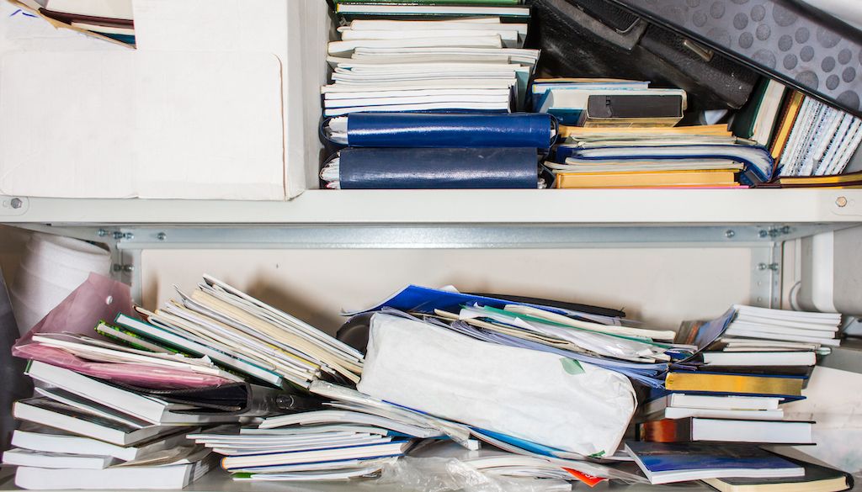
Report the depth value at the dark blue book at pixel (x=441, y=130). 91.5 cm.
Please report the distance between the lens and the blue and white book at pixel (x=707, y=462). 91.7 cm.
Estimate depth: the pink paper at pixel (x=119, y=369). 90.8 cm.
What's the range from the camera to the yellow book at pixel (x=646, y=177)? 93.1 cm.
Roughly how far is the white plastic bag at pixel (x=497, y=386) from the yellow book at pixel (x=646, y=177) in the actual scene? 32.2 cm.
